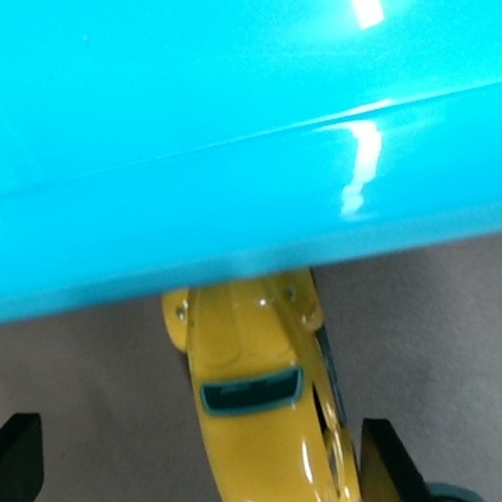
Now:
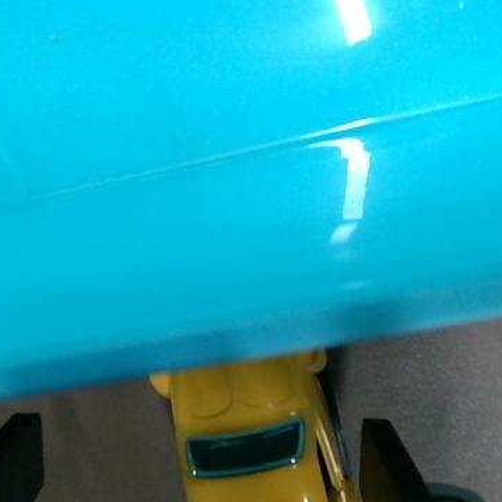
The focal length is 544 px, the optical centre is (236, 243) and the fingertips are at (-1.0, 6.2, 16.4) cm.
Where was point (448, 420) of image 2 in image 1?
[432, 375]
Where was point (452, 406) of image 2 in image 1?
[436, 362]
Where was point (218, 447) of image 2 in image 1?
[228, 392]
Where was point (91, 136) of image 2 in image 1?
[117, 124]
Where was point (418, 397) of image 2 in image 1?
[406, 355]
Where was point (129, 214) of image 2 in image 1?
[151, 193]
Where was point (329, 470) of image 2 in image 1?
[324, 413]
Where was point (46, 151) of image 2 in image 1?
[78, 139]
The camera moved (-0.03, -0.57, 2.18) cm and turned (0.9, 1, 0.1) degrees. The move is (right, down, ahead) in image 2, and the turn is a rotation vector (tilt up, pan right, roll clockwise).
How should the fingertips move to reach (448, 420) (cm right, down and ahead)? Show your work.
In image 1: (432, 375)
Lens distortion: small
Without the rotation = (432, 375) rotated by (-0.9, -1, -0.1) degrees = (422, 383)
Shift in y = 383 - 420 = -37 px
Pixels from centre = 383 - 243 = 140 px
Depth = (focal length * move down - pixels from centre * move ahead) / shift = (544 * (-0.57) - 140 * 2.18) / (-37) = (-310.08 - 305.2) / (-37) = -615.28 / (-37) = 16.6 cm
Right of the camera = (x - centre x) * depth / focal length = (448 - 236) * 16.6 / 544 = 6.5 cm
Down from the camera = (y - centre y) * depth / focal length = (420 - 243) * 16.6 / 544 = 5.4 cm
Offset = (right, down, depth) - fingertips = (6.5, 5.4, 16.6) - (-1.0, 6.2, 16.4) = (7.5, -0.8, 0.2) cm
Would the fingertips close on that exact spot? no
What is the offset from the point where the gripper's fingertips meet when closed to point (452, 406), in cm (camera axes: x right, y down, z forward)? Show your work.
In image 1: (436, 362)
Lens distortion: small
Without the rotation = (436, 362) rotated by (-0.9, -1, -0.1) degrees = (426, 370)
Shift in y = 370 - 406 = -36 px
Pixels from centre = 370 - 243 = 127 px
Depth = (focal length * move down - pixels from centre * move ahead) / shift = (544 * (-0.57) - 127 * 2.18) / (-36) = (-310.08 - 276.86) / (-36) = -586.94 / (-36) = 16.3 cm
Right of the camera = (x - centre x) * depth / focal length = (452 - 236) * 16.3 / 544 = 6.5 cm
Down from the camera = (y - centre y) * depth / focal length = (406 - 243) * 16.3 / 544 = 4.9 cm
Offset = (right, down, depth) - fingertips = (6.5, 4.9, 16.3) - (-1.0, 6.2, 16.4) = (7.5, -1.3, -0.1) cm
Would the fingertips close on that exact spot? no
